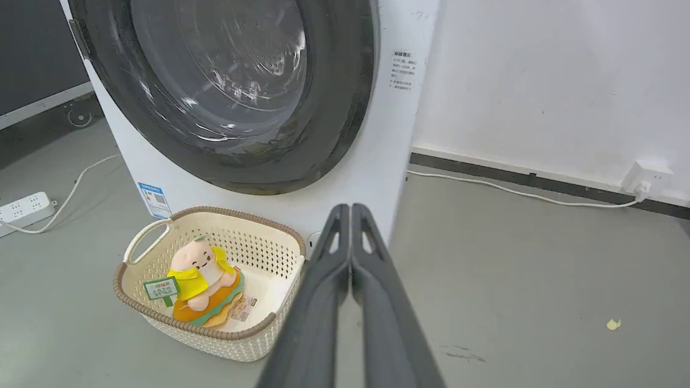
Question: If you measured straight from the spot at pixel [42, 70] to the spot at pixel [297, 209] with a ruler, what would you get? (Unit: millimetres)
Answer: 1103 mm.

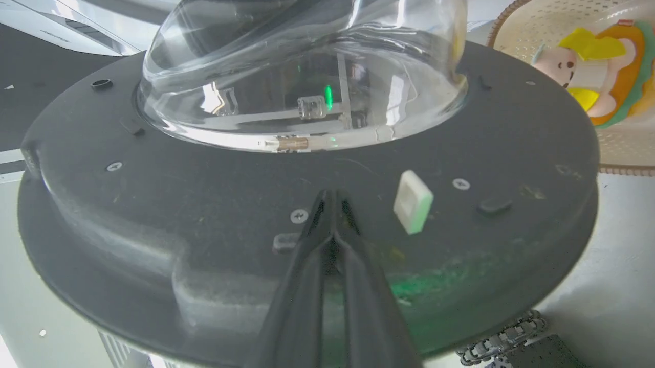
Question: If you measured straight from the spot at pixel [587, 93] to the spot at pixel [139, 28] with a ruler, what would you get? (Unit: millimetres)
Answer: 613 mm.

